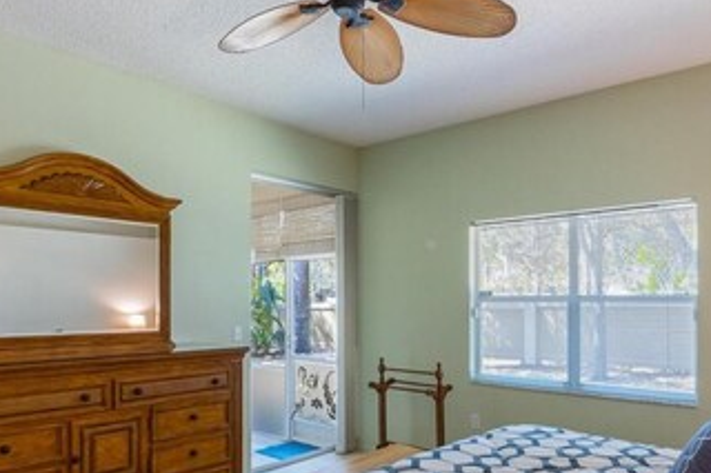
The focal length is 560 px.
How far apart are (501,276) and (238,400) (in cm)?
212

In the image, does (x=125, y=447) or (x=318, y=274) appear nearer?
(x=125, y=447)

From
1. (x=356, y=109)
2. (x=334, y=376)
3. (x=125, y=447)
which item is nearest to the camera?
(x=125, y=447)

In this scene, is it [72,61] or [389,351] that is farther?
[389,351]

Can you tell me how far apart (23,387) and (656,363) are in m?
3.52

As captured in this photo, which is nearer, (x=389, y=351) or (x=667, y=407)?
(x=667, y=407)

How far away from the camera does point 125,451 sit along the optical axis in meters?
2.96

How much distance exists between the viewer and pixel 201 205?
3988 mm

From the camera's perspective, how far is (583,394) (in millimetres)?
3590

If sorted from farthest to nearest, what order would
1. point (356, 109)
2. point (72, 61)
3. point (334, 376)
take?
1. point (334, 376)
2. point (356, 109)
3. point (72, 61)

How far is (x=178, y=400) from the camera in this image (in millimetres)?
3209

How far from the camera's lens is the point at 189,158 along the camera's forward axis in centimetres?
396

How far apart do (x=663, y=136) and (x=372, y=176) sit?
7.90 ft

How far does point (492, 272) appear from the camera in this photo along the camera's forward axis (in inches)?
169

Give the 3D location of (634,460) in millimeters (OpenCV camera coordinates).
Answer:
(1146, 922, 2110)

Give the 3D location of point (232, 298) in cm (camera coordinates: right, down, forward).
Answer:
(-86, 47, 408)

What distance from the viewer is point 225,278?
4064 millimetres

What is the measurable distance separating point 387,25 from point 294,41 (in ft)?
3.37

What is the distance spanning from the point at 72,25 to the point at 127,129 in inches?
26.8

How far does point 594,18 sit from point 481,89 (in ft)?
3.38

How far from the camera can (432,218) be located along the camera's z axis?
4.58 m

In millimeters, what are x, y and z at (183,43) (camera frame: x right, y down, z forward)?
(-898, -1001, 3269)

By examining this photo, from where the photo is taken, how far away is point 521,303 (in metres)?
4.08
